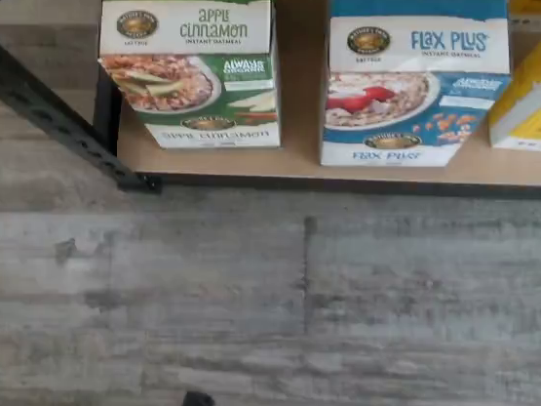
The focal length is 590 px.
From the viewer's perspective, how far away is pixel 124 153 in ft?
2.027

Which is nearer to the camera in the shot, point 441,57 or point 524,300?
point 441,57

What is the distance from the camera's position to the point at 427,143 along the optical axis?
20.43 inches

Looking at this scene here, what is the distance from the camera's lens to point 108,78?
0.582 m

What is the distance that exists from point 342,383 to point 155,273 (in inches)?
9.49

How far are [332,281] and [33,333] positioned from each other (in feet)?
1.129

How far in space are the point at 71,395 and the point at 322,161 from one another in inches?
14.94

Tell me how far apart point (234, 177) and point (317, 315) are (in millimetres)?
180

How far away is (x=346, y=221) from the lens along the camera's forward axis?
66.9 cm

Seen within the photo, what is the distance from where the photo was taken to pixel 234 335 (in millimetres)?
654

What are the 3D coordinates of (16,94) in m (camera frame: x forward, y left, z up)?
(0.403, 0.174, 0.074)

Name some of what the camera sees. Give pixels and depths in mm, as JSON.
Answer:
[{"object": "bottom shelf", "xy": [290, 173], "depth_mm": 604}, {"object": "black metal post", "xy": [37, 101], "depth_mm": 411}, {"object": "green-trimmed box", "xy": [189, 63], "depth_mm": 420}, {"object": "yellow box", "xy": [540, 94], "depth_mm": 475}]

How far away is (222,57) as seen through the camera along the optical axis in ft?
1.361

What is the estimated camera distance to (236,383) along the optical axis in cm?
64.5

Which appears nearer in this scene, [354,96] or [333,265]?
[354,96]

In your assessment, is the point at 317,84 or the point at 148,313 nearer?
the point at 317,84

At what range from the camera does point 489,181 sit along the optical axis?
594 mm

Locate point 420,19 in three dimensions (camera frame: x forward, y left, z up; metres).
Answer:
(0.410, -0.104, 0.127)
